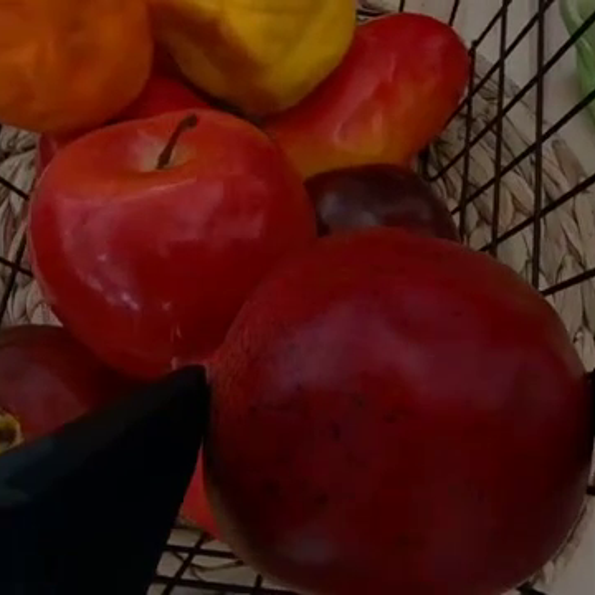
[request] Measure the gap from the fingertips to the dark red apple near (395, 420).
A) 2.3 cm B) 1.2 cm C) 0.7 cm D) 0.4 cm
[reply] A
